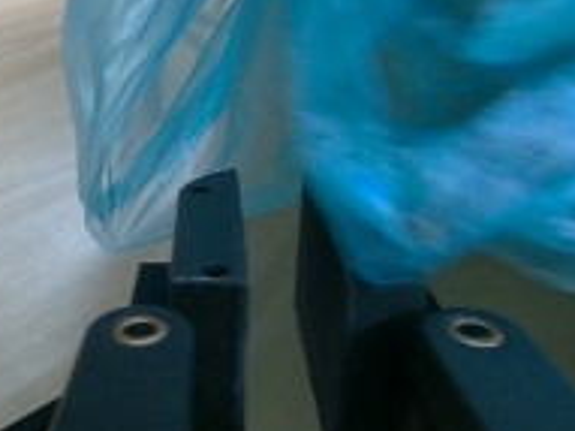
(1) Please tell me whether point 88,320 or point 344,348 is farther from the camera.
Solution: point 88,320
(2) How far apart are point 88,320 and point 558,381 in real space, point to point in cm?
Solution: 20.0 centimeters
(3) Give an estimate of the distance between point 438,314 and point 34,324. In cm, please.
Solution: 18.8 centimeters
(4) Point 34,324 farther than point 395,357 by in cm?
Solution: 14.8 centimeters
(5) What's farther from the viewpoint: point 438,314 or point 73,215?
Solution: point 73,215
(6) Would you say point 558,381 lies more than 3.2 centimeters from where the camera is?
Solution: yes
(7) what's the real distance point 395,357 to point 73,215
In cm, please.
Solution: 20.5 centimeters
